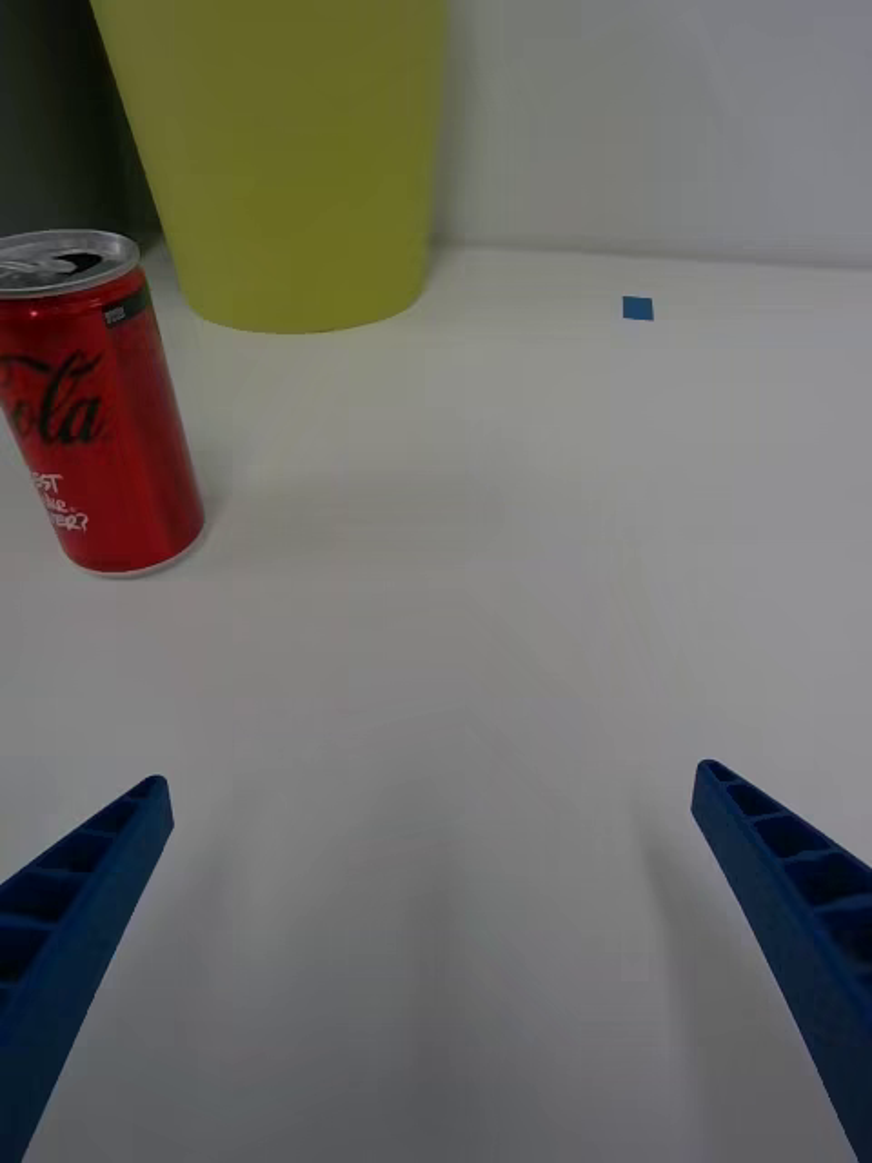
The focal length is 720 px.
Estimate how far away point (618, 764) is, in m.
0.201
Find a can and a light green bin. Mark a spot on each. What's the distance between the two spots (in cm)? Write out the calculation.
Can: pixel (95, 422), depth: about 21.3 cm
Light green bin: pixel (275, 146), depth: about 34.7 cm
Gap across the image: about 16.9 cm
Depth gap = 34.7 - 21.3 = 13.4 cm
Straight-line distance = sqrt(gap across the image^2 + depth gap^2) = sqrt(16.9^2 + 13.4^2) = 21.6 cm
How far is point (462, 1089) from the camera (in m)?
0.143
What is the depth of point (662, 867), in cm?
17.9
